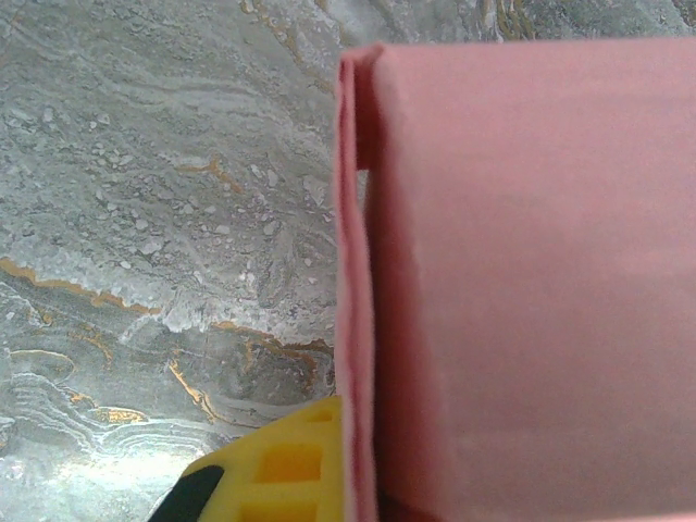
The straight-line distance between the surface at 237,258 and the surface at 172,402 is 5.3 cm.
From the lens, the surface at 287,19 is about 14.1 cm away.
Along the camera's viewing axis, the surface at 415,30 is 15.9 cm out.
As far as I can tell, the surface at 172,402 is 14.3 cm from the camera.
The depth of the surface at 237,258 is 14.5 cm.
The straight-line distance between the surface at 126,221 and the surface at 169,336 is 3.9 cm.
